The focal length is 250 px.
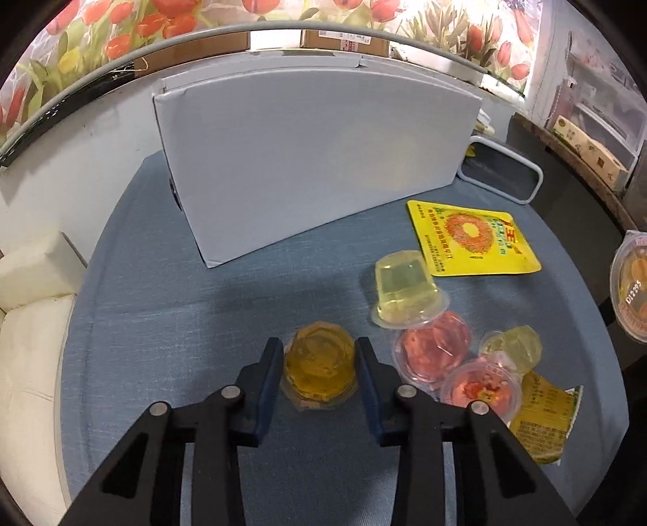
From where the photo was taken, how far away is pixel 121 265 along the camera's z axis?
15.9cm

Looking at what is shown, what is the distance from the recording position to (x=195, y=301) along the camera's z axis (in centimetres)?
14.7

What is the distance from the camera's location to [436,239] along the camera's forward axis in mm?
190

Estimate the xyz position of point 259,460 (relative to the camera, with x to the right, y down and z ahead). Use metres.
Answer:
(-0.030, 0.090, 0.097)

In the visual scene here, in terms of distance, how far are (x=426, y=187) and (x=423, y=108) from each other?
100 millimetres

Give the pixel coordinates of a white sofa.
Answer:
(28, 324)

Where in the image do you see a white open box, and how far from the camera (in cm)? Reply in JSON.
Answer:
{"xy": [316, 162], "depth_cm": 14.3}

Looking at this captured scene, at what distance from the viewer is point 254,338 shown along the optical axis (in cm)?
13.7

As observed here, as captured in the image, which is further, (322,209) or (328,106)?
(322,209)

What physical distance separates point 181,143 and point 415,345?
6.22 inches

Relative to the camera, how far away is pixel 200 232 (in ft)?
0.45

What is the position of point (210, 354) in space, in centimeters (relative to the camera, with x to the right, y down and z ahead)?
(-6.2, 4.2, 12.9)

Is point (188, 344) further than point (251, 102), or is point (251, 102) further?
point (188, 344)

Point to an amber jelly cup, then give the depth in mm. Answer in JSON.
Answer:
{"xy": [320, 366], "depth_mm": 108}

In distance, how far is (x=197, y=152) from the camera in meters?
0.10

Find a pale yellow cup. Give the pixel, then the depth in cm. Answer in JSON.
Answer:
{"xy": [407, 289], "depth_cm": 13.1}

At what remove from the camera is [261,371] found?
89 mm

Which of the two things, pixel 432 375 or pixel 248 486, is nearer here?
pixel 248 486

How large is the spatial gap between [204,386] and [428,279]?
140 millimetres

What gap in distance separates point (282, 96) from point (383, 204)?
0.478 ft

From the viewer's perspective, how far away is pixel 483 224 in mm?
189
